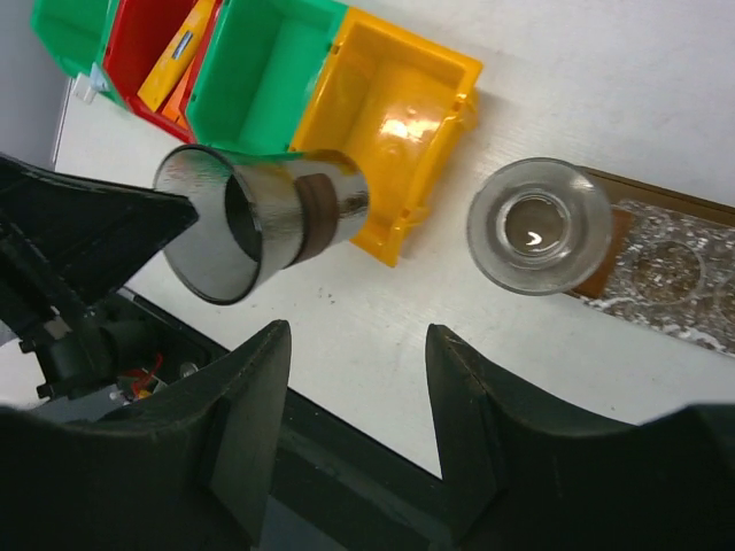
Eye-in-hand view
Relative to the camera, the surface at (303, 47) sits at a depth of 45.6 cm.
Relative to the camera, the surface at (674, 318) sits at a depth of 28.3 cm.
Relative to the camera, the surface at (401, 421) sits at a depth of 46.3 cm.
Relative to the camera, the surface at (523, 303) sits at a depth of 40.6 cm.
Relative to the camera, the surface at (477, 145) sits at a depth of 40.7 cm.
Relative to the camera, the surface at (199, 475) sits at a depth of 6.5 cm.
